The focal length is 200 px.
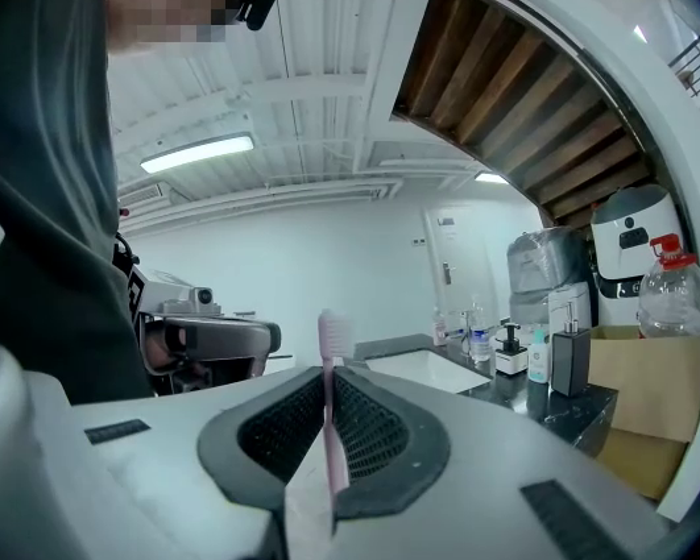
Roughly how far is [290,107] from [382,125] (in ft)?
2.972

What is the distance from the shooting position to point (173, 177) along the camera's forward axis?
5.971 feet

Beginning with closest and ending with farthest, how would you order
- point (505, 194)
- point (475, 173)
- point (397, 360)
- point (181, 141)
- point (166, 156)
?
point (397, 360) → point (166, 156) → point (181, 141) → point (475, 173) → point (505, 194)

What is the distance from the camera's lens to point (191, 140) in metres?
1.420

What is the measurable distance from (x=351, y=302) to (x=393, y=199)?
67.56 inches

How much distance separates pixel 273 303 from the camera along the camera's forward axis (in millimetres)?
2560

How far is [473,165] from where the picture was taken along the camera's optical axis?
2426 millimetres

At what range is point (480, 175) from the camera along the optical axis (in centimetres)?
252.7

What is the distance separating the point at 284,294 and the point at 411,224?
2.147 m

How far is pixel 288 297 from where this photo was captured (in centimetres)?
259.4

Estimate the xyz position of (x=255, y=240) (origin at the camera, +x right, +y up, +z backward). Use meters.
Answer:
(-1.367, 0.571, -2.636)

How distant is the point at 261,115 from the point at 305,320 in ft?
7.964

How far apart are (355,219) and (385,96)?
1701 mm

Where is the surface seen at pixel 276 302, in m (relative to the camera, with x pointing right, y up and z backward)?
(-0.995, -0.311, -2.567)

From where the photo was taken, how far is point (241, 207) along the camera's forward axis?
8.328ft

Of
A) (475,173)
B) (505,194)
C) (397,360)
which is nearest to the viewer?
(397,360)

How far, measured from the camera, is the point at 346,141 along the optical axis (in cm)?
186.7

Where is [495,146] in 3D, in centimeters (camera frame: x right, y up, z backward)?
(137.9, 120.4, -142.9)

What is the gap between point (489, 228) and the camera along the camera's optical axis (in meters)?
3.063

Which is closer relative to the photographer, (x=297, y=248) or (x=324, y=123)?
(x=324, y=123)

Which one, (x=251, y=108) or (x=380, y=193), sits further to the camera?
(x=380, y=193)

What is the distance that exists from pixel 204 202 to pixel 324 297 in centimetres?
216.2
